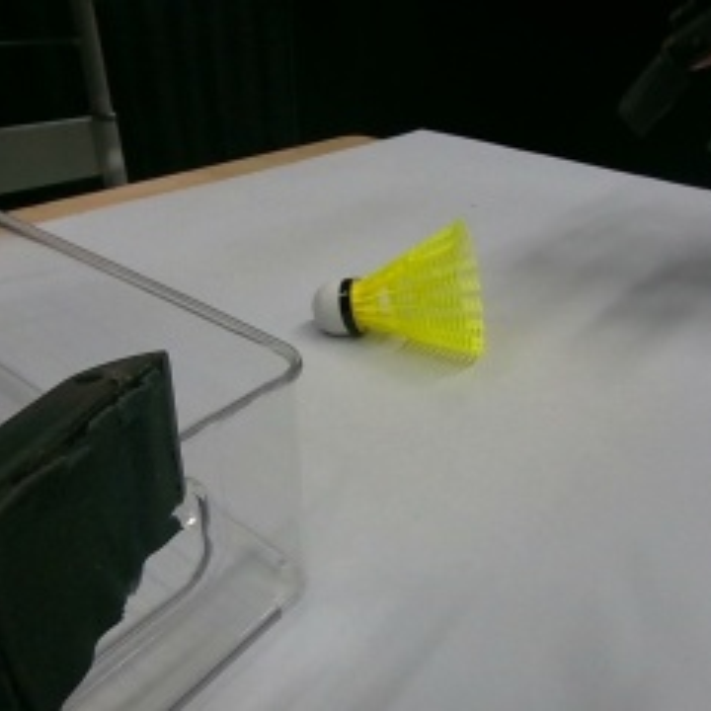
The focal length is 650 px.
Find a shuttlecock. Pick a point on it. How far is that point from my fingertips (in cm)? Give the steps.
Where the fingertips would meet: pixel (490, 398), depth: about 11.4 cm
Shuttlecock: pixel (416, 303), depth: about 29.9 cm
Forward = object depth - fingertip depth = 29.9 - 11.4 = 18.5 cm
Right of the fingertips: about -1.9 cm
Down from the fingertips: about -3.2 cm
Distance = sqrt(forward^2 + right^2 + down^2) = sqrt(18.5^2 + (-1.9)^2 + (-3.2)^2) = 18.9 cm
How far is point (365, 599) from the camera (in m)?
0.190
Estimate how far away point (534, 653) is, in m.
0.180
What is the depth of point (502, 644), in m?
0.181
